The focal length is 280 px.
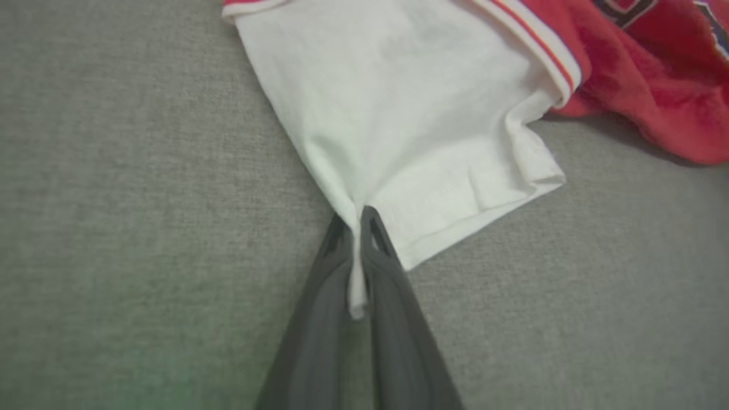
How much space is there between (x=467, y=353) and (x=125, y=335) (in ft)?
0.339

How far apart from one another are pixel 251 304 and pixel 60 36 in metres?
0.120

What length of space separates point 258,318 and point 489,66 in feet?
0.404

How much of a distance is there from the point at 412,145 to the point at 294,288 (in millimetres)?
65

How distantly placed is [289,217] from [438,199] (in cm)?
5.6

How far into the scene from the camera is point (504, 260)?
109 mm

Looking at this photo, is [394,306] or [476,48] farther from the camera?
[476,48]

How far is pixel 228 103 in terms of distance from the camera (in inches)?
3.96

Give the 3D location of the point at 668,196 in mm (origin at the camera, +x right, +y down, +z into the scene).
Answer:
(176, 0, 153)

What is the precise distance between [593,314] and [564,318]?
0.017 metres

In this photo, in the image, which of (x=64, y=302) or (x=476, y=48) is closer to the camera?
(x=64, y=302)

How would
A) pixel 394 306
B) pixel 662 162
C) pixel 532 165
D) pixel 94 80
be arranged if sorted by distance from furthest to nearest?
1. pixel 662 162
2. pixel 532 165
3. pixel 94 80
4. pixel 394 306

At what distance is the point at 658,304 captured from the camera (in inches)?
4.95

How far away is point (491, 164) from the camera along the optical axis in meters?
0.119

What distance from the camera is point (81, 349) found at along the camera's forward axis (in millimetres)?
69

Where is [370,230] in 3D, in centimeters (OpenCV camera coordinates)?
(0.2, 1.1, 8.8)

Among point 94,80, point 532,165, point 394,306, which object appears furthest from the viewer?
point 532,165

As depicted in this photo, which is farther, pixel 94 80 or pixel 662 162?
pixel 662 162

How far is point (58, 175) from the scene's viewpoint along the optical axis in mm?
79

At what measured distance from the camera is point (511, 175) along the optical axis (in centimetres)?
11.9

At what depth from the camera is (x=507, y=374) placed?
9.5cm

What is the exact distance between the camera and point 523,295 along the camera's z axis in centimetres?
10.7

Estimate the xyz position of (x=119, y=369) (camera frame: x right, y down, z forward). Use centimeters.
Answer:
(-6.4, 4.5, 7.0)
